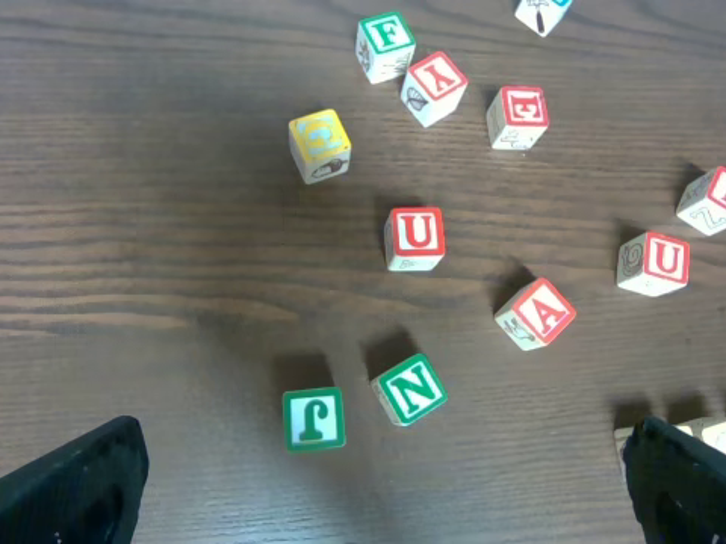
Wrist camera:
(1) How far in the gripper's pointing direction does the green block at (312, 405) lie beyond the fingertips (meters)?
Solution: 0.126
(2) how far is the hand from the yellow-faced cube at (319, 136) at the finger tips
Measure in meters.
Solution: 0.235
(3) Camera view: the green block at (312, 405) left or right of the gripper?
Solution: left
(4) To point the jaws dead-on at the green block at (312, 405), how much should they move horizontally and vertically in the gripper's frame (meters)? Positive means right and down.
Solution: -0.035, 0.100
